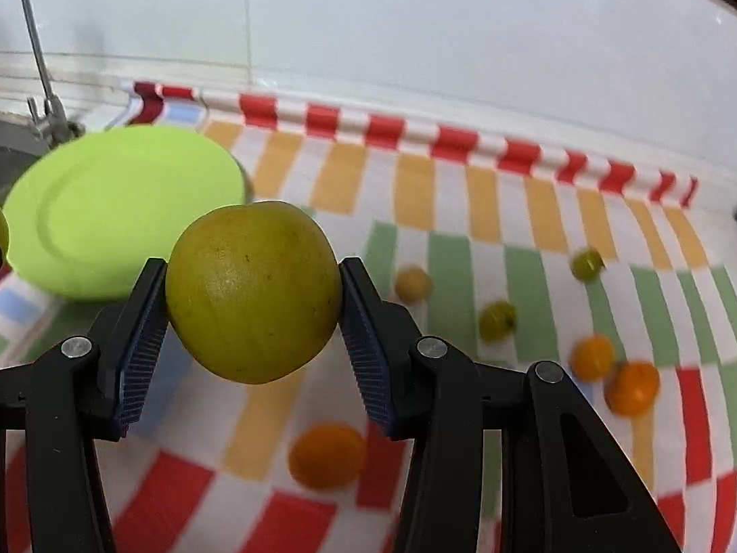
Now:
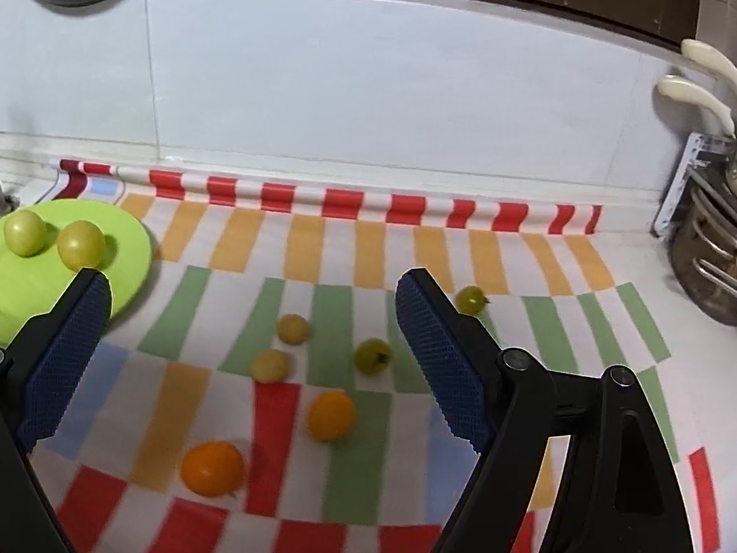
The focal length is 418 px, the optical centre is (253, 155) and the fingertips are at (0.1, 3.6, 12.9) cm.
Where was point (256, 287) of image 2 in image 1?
[365, 232]
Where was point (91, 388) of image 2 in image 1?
[172, 352]
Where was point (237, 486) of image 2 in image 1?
[349, 474]
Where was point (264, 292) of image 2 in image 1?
[374, 238]
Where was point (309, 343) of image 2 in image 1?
[428, 301]
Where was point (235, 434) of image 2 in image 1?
[349, 411]
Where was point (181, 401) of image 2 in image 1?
[283, 370]
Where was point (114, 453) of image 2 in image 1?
[200, 434]
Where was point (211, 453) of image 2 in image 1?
[321, 435]
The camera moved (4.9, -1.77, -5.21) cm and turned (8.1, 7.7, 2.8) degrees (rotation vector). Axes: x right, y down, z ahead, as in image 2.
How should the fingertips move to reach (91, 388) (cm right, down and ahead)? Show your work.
Match in image 1: (172, 352)
Lens distortion: too large to triangulate
Depth ≈ 26.9 cm
Right of the camera ≈ -12.5 cm
Down from the camera ≈ 18.0 cm
Offset = (right, down, depth) − fingertips = (-12.5, 18.0, 26.9) − (0.1, 3.6, 12.9) = (-12.6, 14.4, 14.0) cm
Between the fingers? no
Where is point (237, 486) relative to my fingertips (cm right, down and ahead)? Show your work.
Match in image 1: (349, 474)
Lens distortion: too large to triangulate
Depth ≈ 19.3 cm
Right of the camera ≈ -0.9 cm
Down from the camera ≈ 19.9 cm
Offset = (right, down, depth) − fingertips = (-0.9, 19.9, 19.3) − (0.1, 3.6, 12.9) = (-1.0, 16.3, 6.4) cm
Between the fingers? no
